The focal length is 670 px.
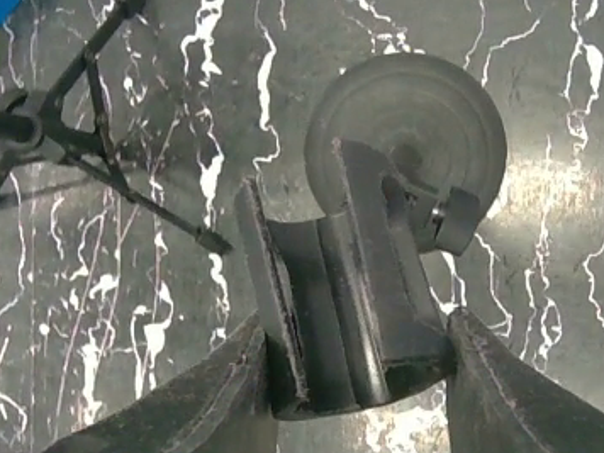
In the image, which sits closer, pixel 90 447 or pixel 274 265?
pixel 90 447

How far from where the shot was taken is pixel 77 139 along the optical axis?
40.1 cm

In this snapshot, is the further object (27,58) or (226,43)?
(27,58)

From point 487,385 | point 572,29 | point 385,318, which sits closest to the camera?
point 487,385

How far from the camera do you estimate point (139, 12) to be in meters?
0.447

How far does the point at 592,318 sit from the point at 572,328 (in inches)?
0.51

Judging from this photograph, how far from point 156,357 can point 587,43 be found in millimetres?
330

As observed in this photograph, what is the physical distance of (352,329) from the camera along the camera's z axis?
0.434 ft

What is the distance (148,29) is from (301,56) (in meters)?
0.105

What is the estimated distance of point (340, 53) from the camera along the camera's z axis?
41.1cm

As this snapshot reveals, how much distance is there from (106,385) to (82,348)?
30 millimetres

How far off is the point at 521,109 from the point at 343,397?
29.8 cm

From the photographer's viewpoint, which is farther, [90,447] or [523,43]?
[523,43]

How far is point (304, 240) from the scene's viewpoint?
144 millimetres

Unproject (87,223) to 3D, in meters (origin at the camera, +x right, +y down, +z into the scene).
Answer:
(-0.141, -0.002, 0.456)

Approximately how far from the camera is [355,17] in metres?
0.409

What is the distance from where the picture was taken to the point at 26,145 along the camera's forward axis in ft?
1.204

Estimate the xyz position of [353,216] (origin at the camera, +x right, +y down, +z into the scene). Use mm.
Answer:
(11, -2, 133)

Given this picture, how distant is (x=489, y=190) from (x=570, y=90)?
0.077 metres

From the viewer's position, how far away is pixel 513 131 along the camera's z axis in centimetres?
38.3

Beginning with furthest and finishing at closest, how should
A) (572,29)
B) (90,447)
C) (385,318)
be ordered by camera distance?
1. (572,29)
2. (385,318)
3. (90,447)

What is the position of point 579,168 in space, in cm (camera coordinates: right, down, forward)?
(16.1, -3.4, 37.3)

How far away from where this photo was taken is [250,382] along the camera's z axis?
10.4 cm
